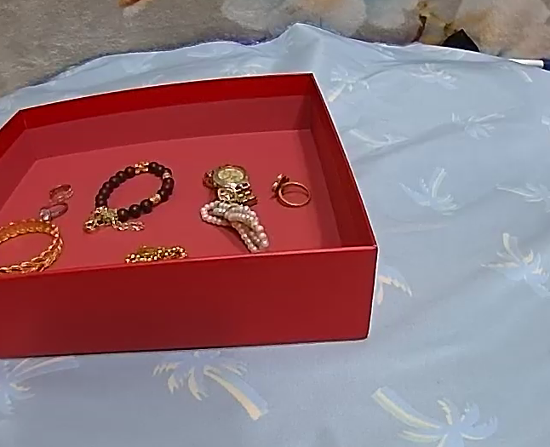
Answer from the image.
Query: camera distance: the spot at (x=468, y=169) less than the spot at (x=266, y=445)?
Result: No
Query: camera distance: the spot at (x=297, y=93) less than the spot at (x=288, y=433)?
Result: No
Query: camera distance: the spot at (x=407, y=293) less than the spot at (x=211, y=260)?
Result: No
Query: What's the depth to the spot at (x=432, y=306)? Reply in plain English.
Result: It's roughly 246 mm from the lens.
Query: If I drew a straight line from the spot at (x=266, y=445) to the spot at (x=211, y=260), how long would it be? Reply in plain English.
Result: 74 mm
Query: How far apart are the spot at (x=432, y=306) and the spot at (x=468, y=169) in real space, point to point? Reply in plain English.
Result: It's about 155 mm.
